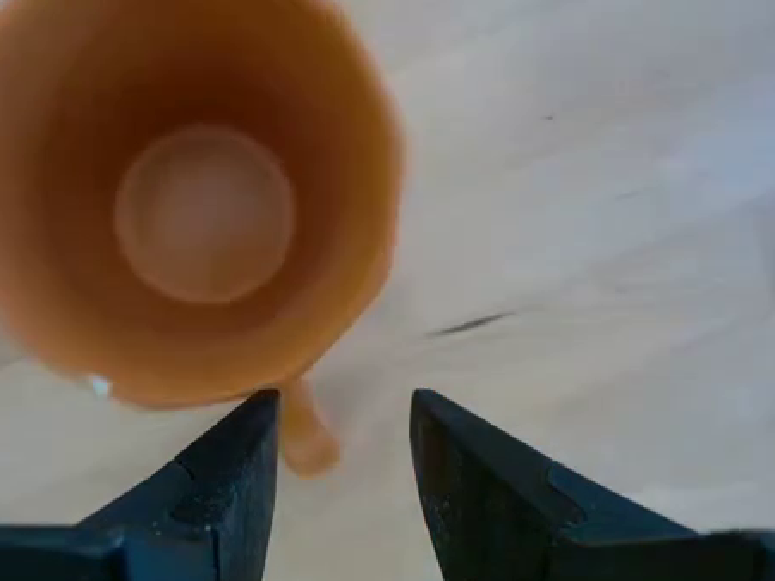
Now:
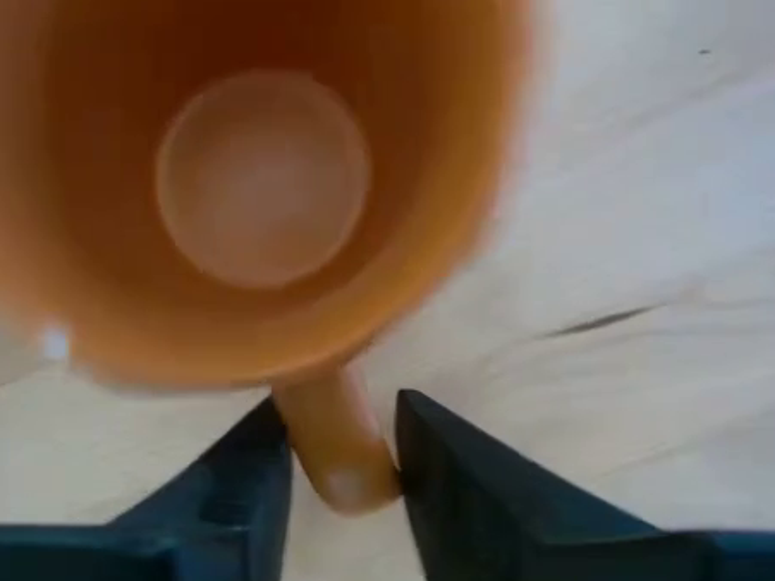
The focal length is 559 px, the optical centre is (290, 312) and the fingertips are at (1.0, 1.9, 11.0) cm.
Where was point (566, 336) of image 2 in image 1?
[445, 335]
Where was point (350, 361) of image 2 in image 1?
[300, 376]
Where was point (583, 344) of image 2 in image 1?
[457, 342]
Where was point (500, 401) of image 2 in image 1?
[399, 384]
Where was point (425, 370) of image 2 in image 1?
[341, 363]
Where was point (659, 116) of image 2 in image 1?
[514, 165]
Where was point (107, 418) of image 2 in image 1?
[75, 406]
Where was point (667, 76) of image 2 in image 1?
[519, 135]
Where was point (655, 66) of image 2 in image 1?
[512, 126]
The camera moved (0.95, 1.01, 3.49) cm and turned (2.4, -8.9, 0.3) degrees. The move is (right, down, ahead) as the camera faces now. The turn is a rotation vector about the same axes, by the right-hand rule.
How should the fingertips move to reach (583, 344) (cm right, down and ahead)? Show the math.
Same point in image 1: (457, 342)
Lens distortion: small
Without the rotation = (457, 342) rotated by (-2.4, 8.9, -0.3) degrees = (558, 367)
Parallax in x = 558 − 583 = -25 px
Pixels from centre = 558 − 290 = 268 px
Depth = (focal length × move right − pixels from centre × move ahead) / parallax = (559 × 0.95 − 268 × 3.49) / (-25) = (531.05 − 935.32) / (-25) = -404.27 / (-25) = 16.2 cm
Right of the camera = (x − centre x) × depth / focal length = (583 − 290) × 16.2 / 559 = 8.5 cm
Down from the camera = (y − centre y) × depth / focal length = (344 − 312) × 16.2 / 559 = 0.9 cm
From the fingertips = (right, down, depth) − fingertips = (8.5, 0.9, 16.2) − (1.0, 1.9, 11.0) = (7.5, -1.0, 5.2) cm
Between the fingers? no
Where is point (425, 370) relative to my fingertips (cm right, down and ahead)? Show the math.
Same point in image 1: (341, 363)
Lens distortion: small
Without the rotation = (341, 363) rotated by (-2.4, 8.9, -0.3) degrees = (431, 388)
Parallax in y = 388 − 370 = 18 px
Pixels from centre = 388 − 312 = 76 px
Depth = (focal length × move down − pixels from centre × move ahead) / parallax = (559 × 1.01 − 76 × 3.49) / 18 = (564.59 − 265.24) / 18 = 299.35 / 18 = 16.6 cm
Right of the camera = (x − centre x) × depth / focal length = (425 − 290) × 16.6 / 559 = 4.0 cm
Down from the camera = (y − centre y) × depth / focal length = (370 − 312) × 16.6 / 559 = 1.7 cm
From the fingertips = (right, down, depth) − fingertips = (4.0, 1.7, 16.6) − (1.0, 1.9, 11.0) = (3.0, -0.2, 5.6) cm
Between the fingers? no
